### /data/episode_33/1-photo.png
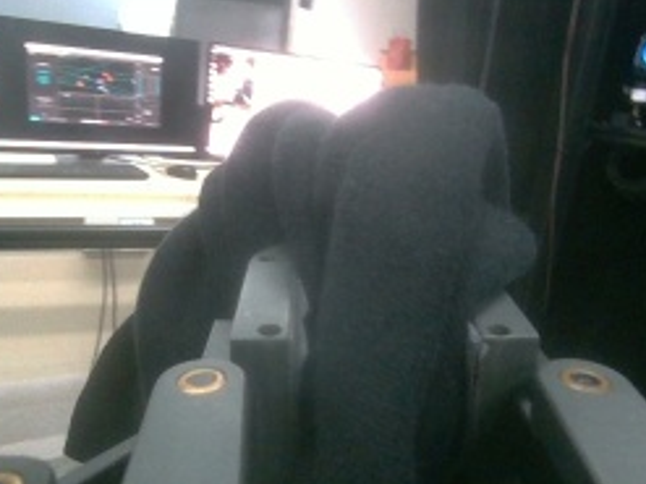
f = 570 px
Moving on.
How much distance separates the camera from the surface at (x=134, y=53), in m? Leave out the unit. 1.66
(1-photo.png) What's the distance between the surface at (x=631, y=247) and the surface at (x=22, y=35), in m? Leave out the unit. 1.70
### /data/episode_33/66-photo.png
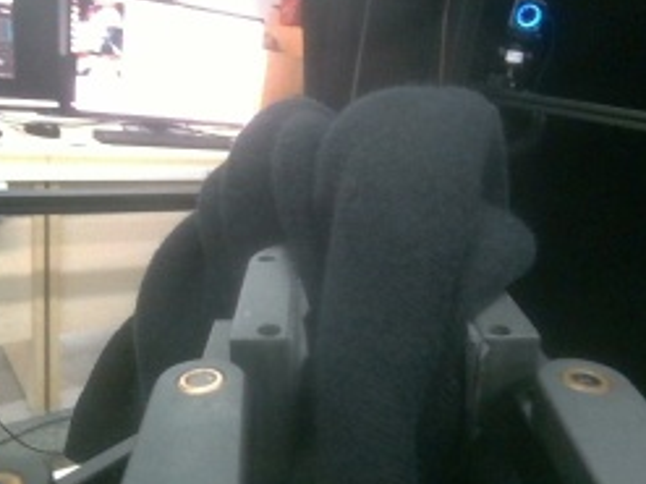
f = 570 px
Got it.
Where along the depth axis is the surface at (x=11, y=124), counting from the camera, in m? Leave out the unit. 1.54
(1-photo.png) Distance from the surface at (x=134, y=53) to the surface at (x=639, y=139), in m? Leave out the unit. 1.39
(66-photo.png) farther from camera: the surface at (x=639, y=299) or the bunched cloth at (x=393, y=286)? surface at (x=639, y=299)
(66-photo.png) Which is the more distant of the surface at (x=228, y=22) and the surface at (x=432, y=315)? surface at (x=228, y=22)
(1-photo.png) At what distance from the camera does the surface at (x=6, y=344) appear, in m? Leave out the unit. 1.36
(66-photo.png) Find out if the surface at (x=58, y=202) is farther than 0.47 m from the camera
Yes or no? yes
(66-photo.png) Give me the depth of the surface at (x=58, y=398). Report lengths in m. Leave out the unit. 1.58
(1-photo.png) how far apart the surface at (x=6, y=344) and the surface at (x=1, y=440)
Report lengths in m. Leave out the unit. 0.37
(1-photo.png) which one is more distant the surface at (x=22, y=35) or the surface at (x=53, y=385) surface at (x=53, y=385)
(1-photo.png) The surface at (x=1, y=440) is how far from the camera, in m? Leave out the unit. 1.53
